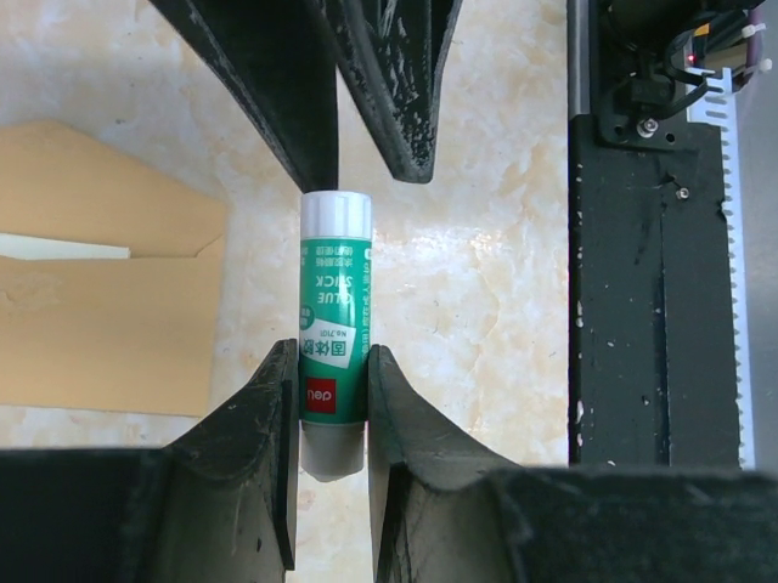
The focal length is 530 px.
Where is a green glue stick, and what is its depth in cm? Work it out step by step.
Pixel: (337, 211)
Endpoints: (333, 480), (336, 191)
Size in pixels = √((336 − 333)² + (480 − 191)²) = 289 px
Actual size ≈ 7.4 cm
Depth = focal length × actual size ÷ size in pixels = 530 × 7.4 ÷ 289 = 13.6 cm
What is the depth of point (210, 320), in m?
0.316
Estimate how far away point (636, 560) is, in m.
0.029
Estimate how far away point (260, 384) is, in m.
0.108
